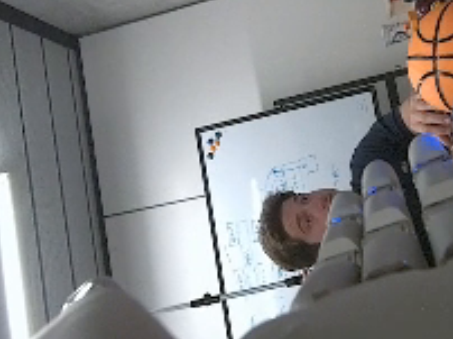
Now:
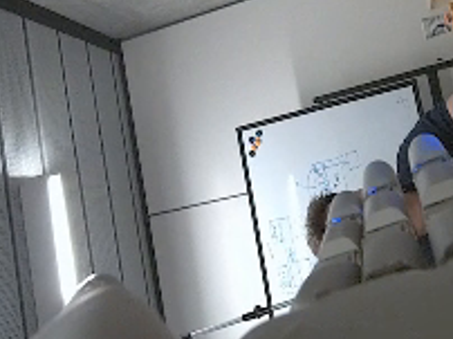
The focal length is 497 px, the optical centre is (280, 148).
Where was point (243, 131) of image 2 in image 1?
[201, 132]
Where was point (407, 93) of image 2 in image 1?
[365, 98]
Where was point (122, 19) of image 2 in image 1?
[79, 14]
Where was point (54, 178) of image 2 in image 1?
[2, 177]
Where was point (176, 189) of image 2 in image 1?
[132, 190]
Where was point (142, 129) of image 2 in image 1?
[99, 128]
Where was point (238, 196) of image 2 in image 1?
[196, 198]
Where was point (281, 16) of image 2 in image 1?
[244, 18]
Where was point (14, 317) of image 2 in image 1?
out of view
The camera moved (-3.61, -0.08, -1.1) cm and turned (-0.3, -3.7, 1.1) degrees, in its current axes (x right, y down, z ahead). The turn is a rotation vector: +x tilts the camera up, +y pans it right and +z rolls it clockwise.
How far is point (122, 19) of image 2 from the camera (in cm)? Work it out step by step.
Same point in image 1: (79, 14)
Lens distortion: small, but non-square pixels can throw off triangulation
Depth ≈ 243.7 cm
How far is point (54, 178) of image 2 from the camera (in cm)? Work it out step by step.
Same point in image 1: (2, 177)
Lens distortion: small
Without the rotation = (2, 177) rotated by (0.3, 3.7, -1.1) degrees = (43, 178)
Shift in x = 43 − 54 = -11 px
Pixels from centre = 43 − 280 = -237 px
Depth = (focal length × move right − pixels from centre × move ahead) ÷ shift = (497 × (-3.61) − (-237) × (-1.1)) ÷ (-11) = (-1794.17 − 260.7) ÷ (-11) = -2054.87 ÷ (-11) = 186.8 cm
